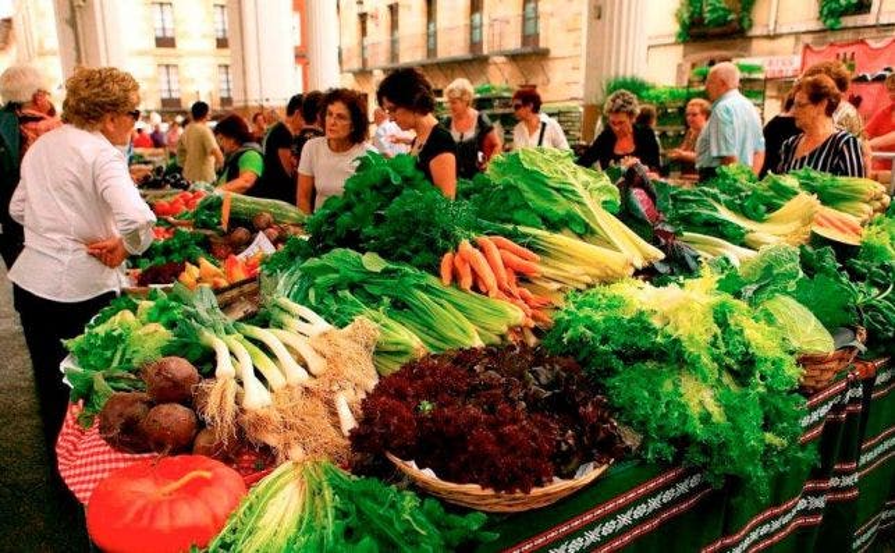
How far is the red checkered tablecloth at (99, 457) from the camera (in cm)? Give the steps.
Edge pixels: (70, 403), (147, 457)
True size ≈ 26.9 cm
Size in the image = sqrt((147 - 70)^2 + (457 - 403)^2) = 94 px
Focal length ≈ 650 px
Depth = focal length * true size / size in the image = 650 * 26.9 / 94 = 186.0 cm
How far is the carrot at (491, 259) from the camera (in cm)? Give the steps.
Edge pixels: (483, 236), (507, 288)
True size ≈ 21.7 cm
Size in the image = sqrt((507 - 483)^2 + (288 - 236)^2) = 57 px
Depth = focal length * true size / size in the image = 650 * 21.7 / 57 = 247.5 cm
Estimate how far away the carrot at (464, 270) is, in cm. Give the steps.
Edge pixels: (459, 250), (467, 290)
True size ≈ 15.0 cm
Size in the image = sqrt((467 - 459)^2 + (290 - 250)^2) = 41 px
Depth = focal length * true size / size in the image = 650 * 15.0 / 41 = 237.8 cm
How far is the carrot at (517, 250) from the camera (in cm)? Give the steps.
Edge pixels: (489, 238), (539, 259)
True size ≈ 21.5 cm
Size in the image = sqrt((539 - 489)^2 + (259 - 238)^2) = 54 px
Depth = focal length * true size / size in the image = 650 * 21.5 / 54 = 258.8 cm
